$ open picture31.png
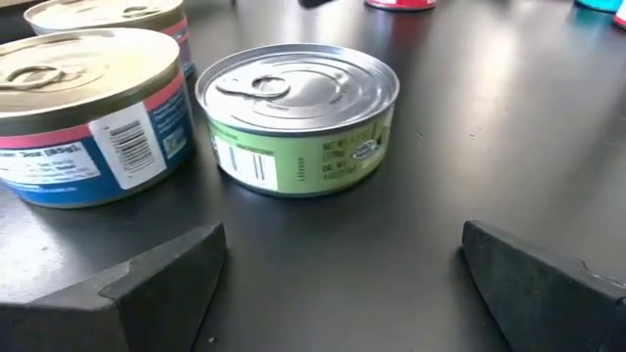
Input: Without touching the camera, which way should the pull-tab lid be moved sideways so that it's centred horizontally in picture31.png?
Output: Right
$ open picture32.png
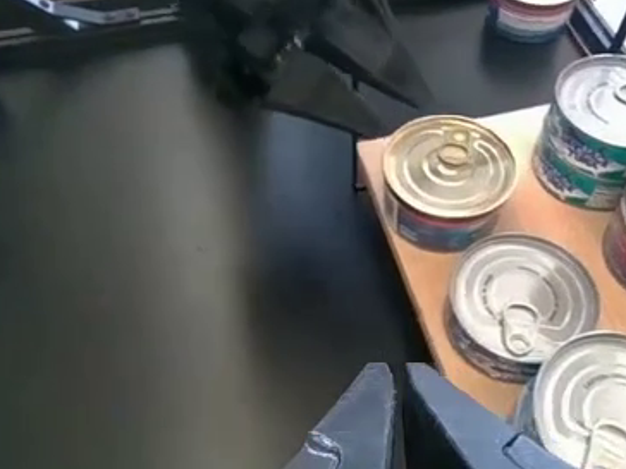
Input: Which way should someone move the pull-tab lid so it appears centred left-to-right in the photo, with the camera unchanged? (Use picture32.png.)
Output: Left
